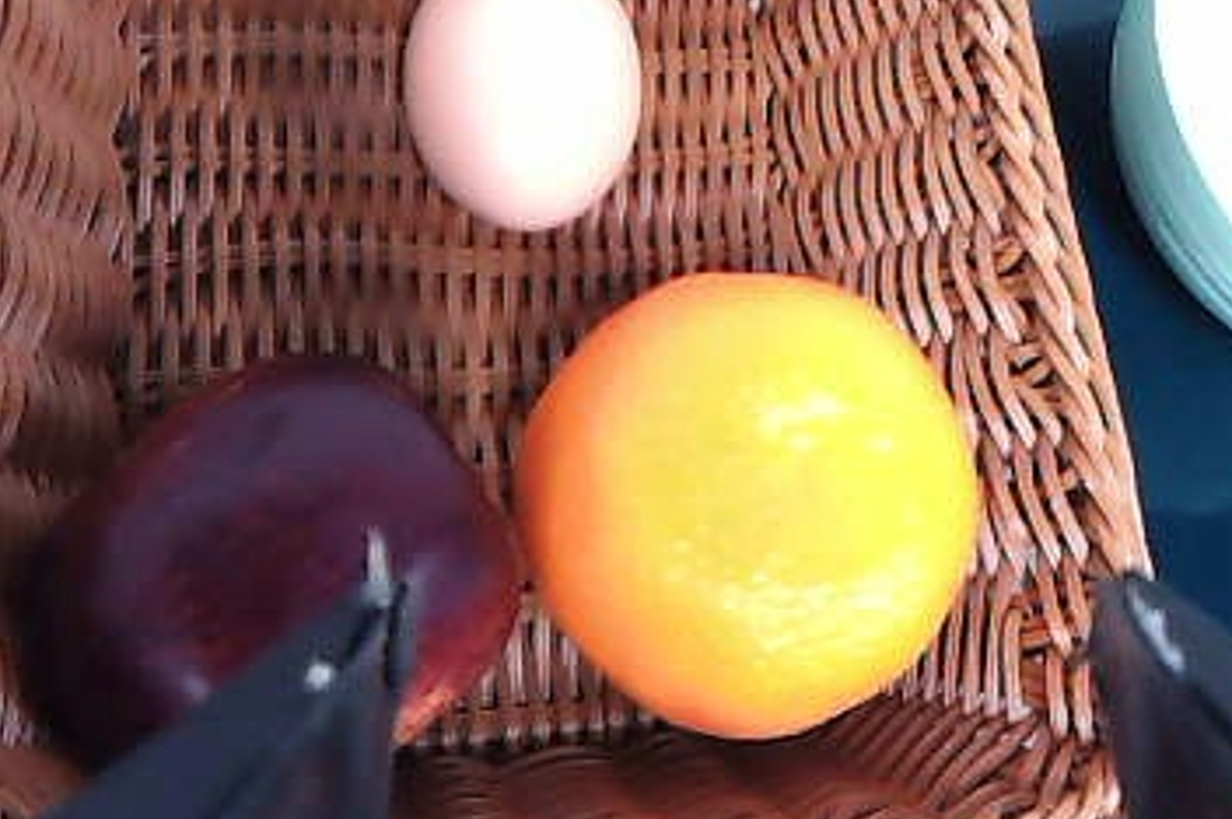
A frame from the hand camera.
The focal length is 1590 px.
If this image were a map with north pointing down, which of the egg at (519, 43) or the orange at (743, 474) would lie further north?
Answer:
the orange
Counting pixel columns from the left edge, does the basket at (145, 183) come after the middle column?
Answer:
no
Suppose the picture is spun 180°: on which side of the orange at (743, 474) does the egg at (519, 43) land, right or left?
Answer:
right
